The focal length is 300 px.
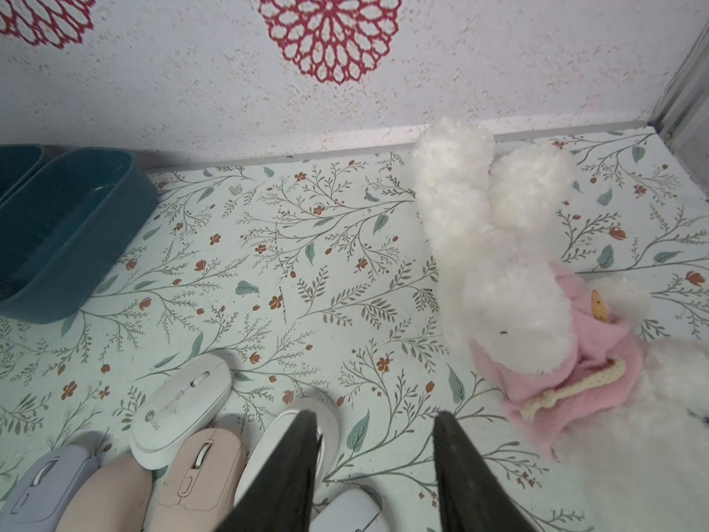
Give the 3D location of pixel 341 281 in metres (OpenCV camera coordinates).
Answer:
(-0.013, 0.017, 0.352)

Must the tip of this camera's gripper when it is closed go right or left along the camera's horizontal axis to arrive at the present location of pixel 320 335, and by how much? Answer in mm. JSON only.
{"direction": "left", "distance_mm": 43}

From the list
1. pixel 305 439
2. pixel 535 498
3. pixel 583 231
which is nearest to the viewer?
pixel 305 439

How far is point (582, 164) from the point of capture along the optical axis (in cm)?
36.8

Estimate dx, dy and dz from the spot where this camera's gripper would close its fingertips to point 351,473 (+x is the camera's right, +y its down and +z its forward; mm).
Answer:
(-9, 116, 162)

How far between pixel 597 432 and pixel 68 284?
21.56 inches

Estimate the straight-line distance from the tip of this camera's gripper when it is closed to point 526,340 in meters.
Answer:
0.091

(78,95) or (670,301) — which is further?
(78,95)

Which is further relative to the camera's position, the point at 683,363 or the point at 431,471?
the point at 431,471

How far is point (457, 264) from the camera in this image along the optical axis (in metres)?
0.227

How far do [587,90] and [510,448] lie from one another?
457 millimetres

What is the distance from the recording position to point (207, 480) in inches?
9.67

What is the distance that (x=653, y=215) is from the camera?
0.311 m

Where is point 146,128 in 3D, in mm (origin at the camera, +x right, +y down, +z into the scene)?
(-351, -218, 527)

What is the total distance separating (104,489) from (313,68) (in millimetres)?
490

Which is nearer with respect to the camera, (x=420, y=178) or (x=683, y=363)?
(x=683, y=363)

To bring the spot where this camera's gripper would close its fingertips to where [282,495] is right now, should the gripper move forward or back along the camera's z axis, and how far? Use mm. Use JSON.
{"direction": "back", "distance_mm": 27}

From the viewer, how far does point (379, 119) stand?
18.59 inches

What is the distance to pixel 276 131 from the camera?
0.507 metres

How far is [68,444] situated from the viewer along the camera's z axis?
321 millimetres

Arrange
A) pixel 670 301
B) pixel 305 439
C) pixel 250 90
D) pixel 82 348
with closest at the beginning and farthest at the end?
pixel 305 439 < pixel 670 301 < pixel 82 348 < pixel 250 90

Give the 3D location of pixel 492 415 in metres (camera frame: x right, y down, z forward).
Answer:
(0.122, 0.122, 0.255)

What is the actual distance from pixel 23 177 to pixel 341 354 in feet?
1.829

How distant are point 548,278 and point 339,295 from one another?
0.233 m

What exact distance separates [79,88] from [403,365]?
612 millimetres

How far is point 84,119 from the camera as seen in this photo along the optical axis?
52.4 cm

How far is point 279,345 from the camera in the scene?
0.327 m
